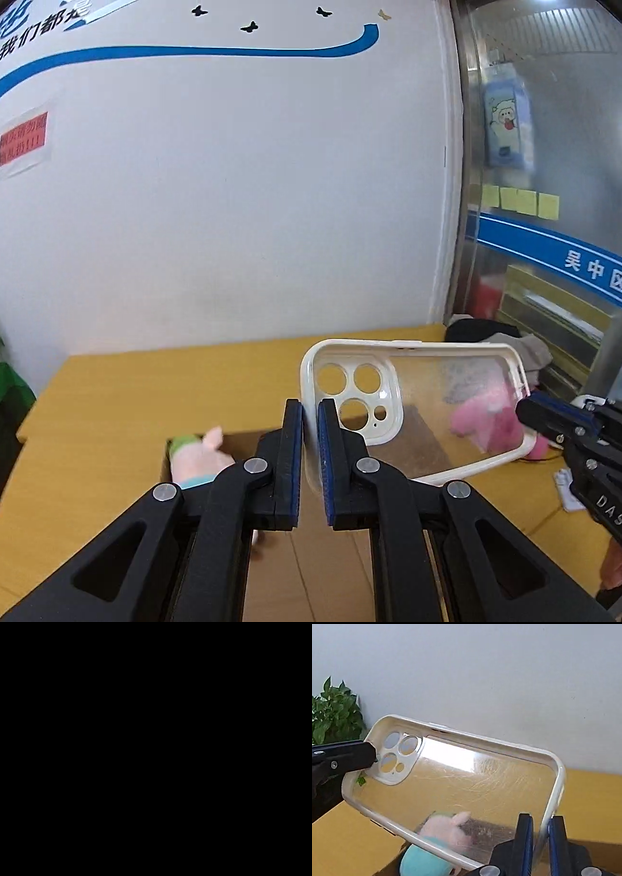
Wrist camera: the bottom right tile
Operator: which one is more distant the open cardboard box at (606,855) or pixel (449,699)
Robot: pixel (449,699)
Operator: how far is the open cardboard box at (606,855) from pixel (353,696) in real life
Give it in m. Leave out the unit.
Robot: 1.330
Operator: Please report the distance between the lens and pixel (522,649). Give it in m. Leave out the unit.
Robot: 0.811
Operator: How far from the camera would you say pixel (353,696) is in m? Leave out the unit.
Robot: 1.282
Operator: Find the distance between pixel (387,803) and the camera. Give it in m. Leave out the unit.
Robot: 0.164
